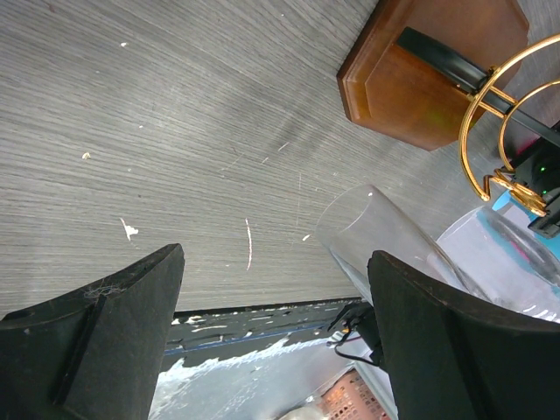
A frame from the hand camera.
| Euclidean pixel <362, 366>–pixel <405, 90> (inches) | 37 |
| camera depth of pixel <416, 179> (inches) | 16 |
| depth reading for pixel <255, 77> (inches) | 8 |
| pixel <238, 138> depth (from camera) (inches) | 9 |
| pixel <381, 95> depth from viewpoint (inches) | 10 |
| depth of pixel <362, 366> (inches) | 40 |
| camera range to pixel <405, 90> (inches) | 11 |
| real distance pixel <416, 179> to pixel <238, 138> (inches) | 10 |
